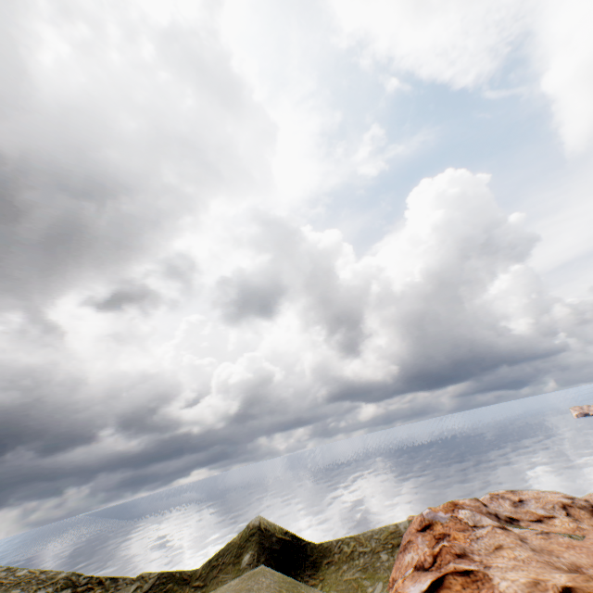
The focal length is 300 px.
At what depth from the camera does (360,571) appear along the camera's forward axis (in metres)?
22.6

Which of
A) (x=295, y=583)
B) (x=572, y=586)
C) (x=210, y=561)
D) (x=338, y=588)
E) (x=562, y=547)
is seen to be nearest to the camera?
(x=295, y=583)

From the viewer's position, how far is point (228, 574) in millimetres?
23156

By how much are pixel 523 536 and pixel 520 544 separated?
3.01 metres

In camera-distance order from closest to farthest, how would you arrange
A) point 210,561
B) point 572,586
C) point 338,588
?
point 572,586
point 338,588
point 210,561

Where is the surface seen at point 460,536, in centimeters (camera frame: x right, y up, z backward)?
(1096, -1612, -1988)

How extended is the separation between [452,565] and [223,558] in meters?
18.8

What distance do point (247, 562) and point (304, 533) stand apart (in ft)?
225

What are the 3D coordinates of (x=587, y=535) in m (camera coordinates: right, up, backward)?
(25.22, -20.65, -25.66)

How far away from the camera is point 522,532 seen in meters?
22.0

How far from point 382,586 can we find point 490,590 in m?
10.3

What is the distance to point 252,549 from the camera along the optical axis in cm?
2398

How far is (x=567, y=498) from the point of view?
1344 inches

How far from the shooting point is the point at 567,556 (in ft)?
57.0

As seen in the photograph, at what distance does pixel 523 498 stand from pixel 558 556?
22.0m

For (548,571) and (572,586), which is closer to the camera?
(572,586)

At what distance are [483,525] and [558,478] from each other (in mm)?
81109

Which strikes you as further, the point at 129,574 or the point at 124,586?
the point at 129,574

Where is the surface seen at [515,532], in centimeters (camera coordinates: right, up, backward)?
(1515, -1630, -2050)

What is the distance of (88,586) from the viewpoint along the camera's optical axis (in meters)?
24.6

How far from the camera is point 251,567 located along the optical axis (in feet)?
74.2

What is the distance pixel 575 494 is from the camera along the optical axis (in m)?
63.5

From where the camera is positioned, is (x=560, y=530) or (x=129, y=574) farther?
(x=129, y=574)
